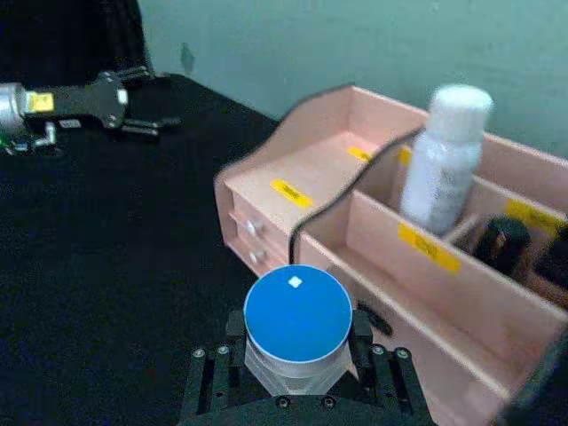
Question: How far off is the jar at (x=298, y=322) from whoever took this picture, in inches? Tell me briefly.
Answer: The estimated depth of the jar at (x=298, y=322) from the camera is 5.8 inches.

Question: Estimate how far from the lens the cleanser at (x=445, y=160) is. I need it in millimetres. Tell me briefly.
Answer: The cleanser at (x=445, y=160) lies at roughly 227 millimetres from the camera.

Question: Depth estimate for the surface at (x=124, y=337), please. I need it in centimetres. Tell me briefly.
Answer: Relative to the camera, the surface at (x=124, y=337) sits at a depth of 30.2 centimetres.

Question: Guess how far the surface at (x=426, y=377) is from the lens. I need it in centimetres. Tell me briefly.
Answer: In camera coordinates, the surface at (x=426, y=377) has a depth of 21.6 centimetres.

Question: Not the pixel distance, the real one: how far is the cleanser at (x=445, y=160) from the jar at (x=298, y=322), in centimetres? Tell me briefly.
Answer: The distance from the cleanser at (x=445, y=160) to the jar at (x=298, y=322) is 15.1 centimetres.

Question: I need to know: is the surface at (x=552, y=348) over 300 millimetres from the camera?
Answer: No.

